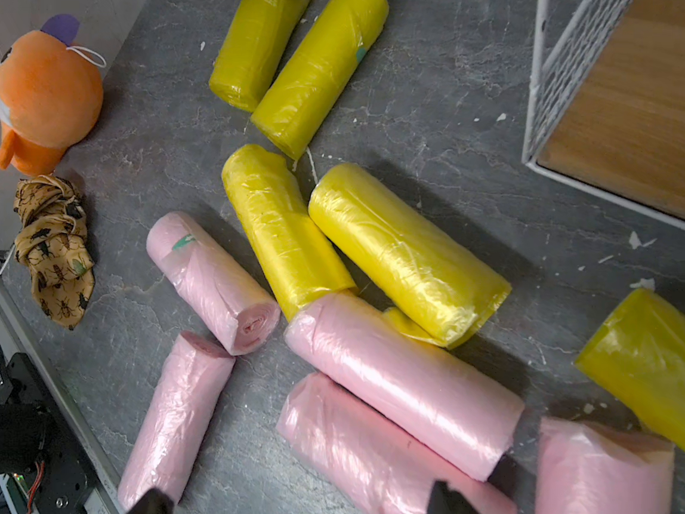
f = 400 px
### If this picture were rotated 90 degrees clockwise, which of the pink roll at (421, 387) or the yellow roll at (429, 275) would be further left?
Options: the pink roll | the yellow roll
the pink roll

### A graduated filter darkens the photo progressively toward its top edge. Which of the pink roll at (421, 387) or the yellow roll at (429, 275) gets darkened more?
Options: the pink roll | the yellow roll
the yellow roll

